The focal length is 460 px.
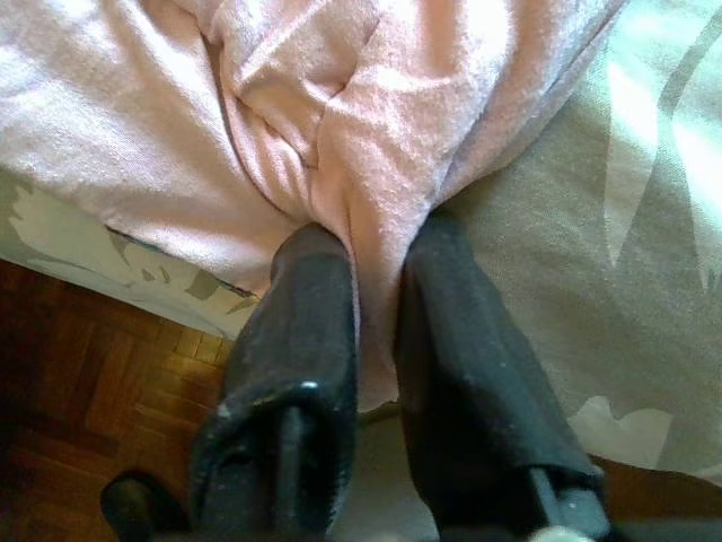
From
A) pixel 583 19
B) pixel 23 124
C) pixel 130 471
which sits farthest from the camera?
pixel 130 471

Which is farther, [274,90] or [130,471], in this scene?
[130,471]

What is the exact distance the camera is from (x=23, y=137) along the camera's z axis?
9.2 cm

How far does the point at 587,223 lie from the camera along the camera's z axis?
0.087 metres

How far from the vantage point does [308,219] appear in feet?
0.298

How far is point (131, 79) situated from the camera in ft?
0.297

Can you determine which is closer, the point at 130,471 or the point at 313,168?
the point at 313,168

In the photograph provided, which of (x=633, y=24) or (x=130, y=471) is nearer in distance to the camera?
(x=633, y=24)

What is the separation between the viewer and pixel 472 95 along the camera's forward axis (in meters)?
0.072

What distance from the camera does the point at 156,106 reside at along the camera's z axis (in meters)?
0.092

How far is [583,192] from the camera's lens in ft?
0.282

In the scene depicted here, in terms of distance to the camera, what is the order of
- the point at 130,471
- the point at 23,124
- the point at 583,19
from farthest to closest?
the point at 130,471 → the point at 23,124 → the point at 583,19

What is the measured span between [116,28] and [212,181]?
34 mm

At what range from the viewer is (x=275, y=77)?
0.084m

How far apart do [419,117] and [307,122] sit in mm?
25

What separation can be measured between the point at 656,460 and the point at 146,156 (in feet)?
0.465

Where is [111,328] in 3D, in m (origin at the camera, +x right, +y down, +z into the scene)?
(-0.302, 0.076, 0.548)

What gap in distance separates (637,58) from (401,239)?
55mm

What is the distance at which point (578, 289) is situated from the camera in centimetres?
9.0

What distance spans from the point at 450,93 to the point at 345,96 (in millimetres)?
19

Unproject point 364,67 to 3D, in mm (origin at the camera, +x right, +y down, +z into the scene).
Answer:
(1, -34, 77)

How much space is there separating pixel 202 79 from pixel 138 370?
0.544 metres

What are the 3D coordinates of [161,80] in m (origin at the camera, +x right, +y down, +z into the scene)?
(-0.039, -0.037, 0.089)
